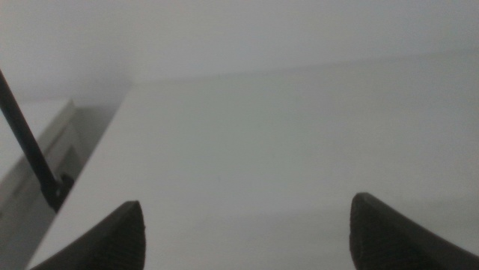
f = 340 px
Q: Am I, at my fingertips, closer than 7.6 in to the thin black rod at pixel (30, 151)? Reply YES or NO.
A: NO
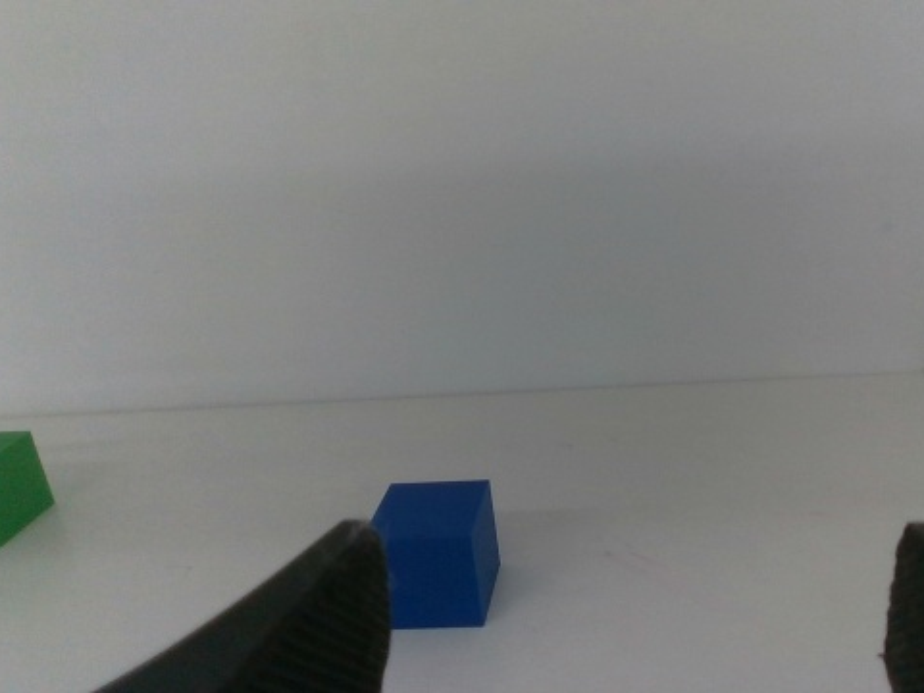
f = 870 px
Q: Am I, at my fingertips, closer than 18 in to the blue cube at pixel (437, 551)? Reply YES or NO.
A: YES
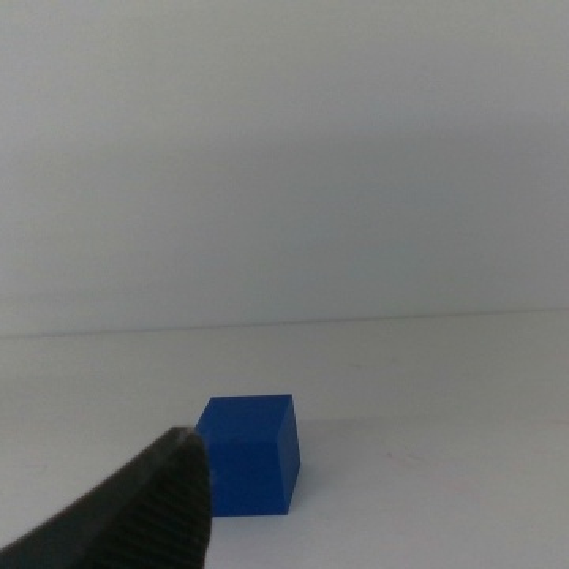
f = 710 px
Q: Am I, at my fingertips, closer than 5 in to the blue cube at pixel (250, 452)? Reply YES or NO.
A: NO
